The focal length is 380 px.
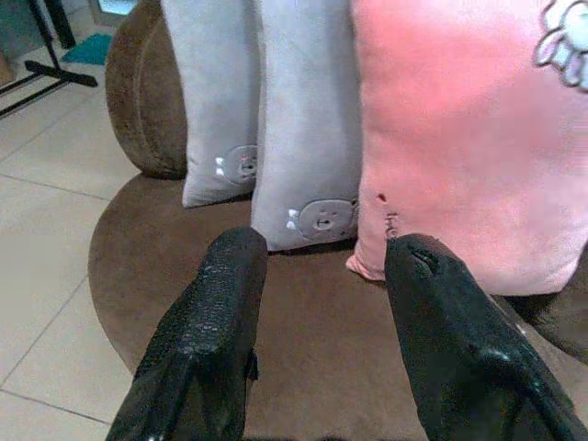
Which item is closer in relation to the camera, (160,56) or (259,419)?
(259,419)

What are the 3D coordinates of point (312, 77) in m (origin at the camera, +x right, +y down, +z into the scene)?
(0.019, -0.157, 0.411)

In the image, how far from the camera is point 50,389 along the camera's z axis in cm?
79.3

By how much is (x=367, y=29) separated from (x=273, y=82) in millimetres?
125

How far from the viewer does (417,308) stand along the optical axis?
0.08 metres

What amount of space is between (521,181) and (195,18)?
419mm

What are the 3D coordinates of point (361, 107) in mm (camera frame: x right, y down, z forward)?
(69, -118, 391)

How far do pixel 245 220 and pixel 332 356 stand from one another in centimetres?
24.5

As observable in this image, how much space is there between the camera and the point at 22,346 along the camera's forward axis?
0.85 m

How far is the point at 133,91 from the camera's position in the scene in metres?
0.58

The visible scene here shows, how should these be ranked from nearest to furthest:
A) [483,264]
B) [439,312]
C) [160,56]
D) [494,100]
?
[439,312] → [494,100] → [483,264] → [160,56]

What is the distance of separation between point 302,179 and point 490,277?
0.790 ft

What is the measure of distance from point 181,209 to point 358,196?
12.09 inches

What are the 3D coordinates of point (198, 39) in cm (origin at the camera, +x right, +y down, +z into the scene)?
(-12.4, -23.4, 47.9)

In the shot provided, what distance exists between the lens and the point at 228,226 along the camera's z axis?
1.891 feet

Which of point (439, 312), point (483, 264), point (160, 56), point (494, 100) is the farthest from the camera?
point (160, 56)

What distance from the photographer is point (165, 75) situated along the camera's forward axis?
57.0 cm

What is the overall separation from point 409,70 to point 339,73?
103 mm

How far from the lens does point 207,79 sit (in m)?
0.50

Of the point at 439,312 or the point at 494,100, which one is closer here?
the point at 439,312

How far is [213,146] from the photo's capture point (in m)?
0.55

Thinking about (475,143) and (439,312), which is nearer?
(439,312)

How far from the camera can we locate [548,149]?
32.4 cm
